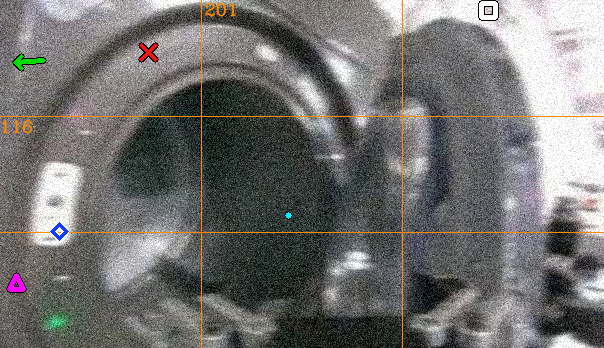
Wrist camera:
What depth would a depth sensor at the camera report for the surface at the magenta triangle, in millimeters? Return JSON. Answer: {"value_mm": 389}
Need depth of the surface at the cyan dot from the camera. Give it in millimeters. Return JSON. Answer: {"value_mm": 769}
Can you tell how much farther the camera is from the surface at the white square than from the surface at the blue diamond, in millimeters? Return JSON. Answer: {"value_mm": 3257}
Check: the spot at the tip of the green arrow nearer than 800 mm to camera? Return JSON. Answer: {"value": true}
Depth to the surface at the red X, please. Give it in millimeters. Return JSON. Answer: {"value_mm": 481}
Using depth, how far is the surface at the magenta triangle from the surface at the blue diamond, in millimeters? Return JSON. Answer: {"value_mm": 59}
